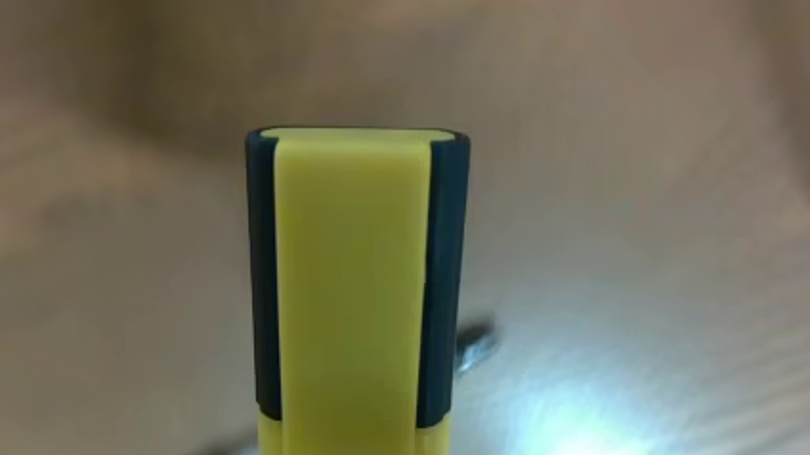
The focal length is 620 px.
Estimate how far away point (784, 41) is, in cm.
20.5
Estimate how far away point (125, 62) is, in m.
0.21
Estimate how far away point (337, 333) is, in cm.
6.7
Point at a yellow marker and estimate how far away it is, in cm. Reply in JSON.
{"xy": [356, 190], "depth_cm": 6.2}
